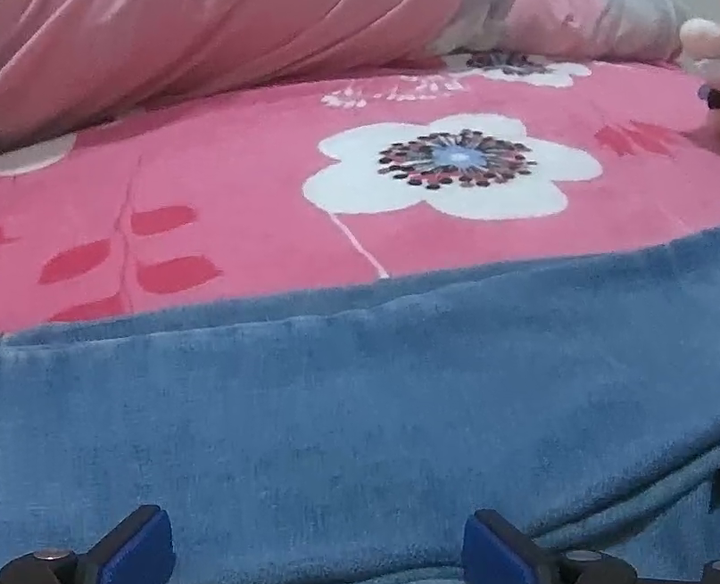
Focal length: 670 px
Estimate, in the real 3D scene, the distance from the pink blanket near (227, 211) to pixel (409, 121). [centimetres] A rough figure will do. Tell me briefly. Answer: Around 23 centimetres, point to point.
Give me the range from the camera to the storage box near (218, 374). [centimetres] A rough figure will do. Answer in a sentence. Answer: No storage box in view, so I can't say.
When you look at this picture and think about how far things are from the camera, which would you say is nearer, pixel (175, 484) or pixel (496, 170)? Answer in a sentence. Answer: Pixel (175, 484) is closer to the camera.
Now find how far pixel (235, 567) is from pixel (5, 547). [centimetres] A rough figure will do. Answer in a sentence. Answer: It comes to 6 centimetres.
